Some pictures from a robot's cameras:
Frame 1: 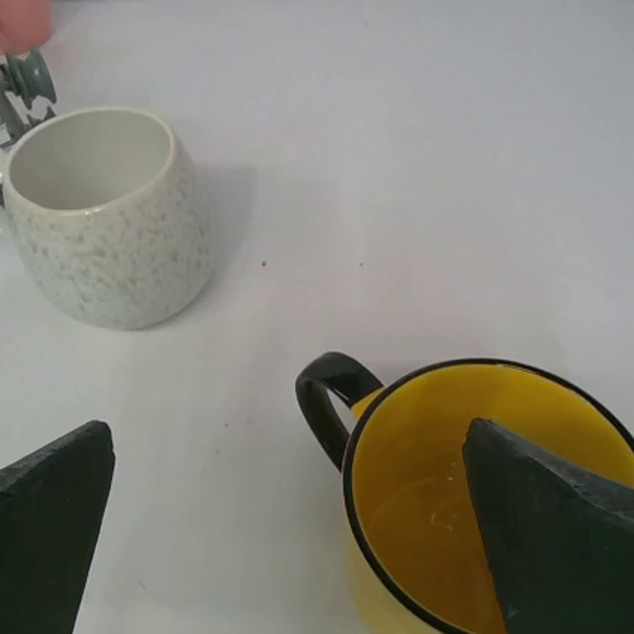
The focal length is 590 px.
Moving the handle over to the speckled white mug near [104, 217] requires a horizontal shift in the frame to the left.
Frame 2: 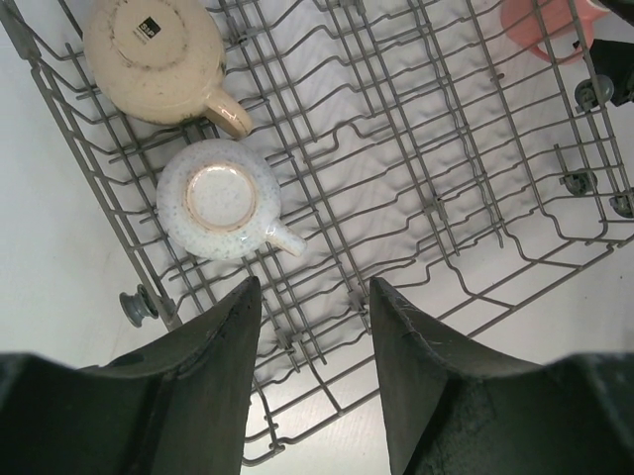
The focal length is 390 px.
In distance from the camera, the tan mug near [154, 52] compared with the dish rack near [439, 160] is closer.
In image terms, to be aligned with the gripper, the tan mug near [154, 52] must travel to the right.
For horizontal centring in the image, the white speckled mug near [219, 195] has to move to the right.
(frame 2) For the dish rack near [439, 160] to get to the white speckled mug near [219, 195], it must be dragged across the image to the left.
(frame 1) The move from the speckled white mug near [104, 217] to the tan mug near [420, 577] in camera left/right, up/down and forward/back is 12.7 cm right, 14.3 cm down and 1.3 cm back.
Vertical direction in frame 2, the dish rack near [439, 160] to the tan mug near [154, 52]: up.
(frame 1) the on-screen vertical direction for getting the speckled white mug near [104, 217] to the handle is down
